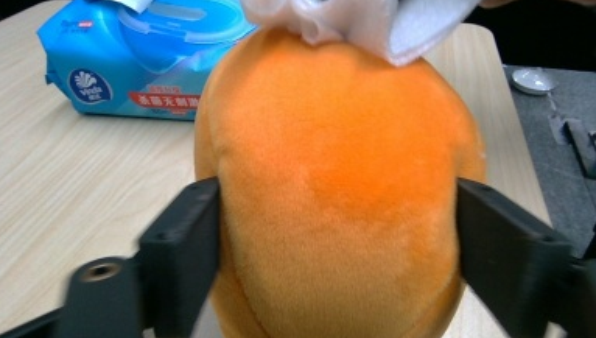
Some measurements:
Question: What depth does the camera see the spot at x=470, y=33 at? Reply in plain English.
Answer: About 36.6 cm.

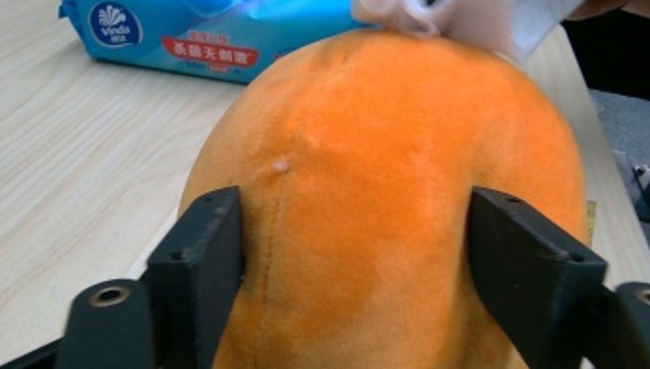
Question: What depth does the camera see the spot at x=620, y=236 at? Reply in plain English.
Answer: About 20.7 cm.

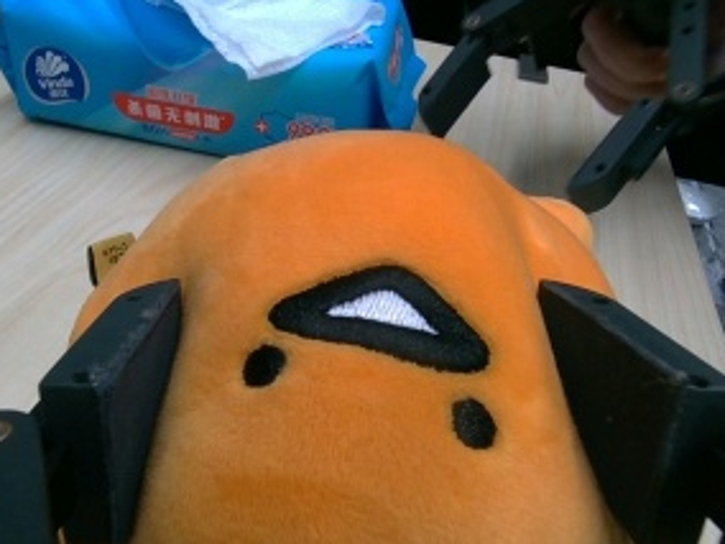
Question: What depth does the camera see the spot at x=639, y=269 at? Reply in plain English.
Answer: About 26.3 cm.

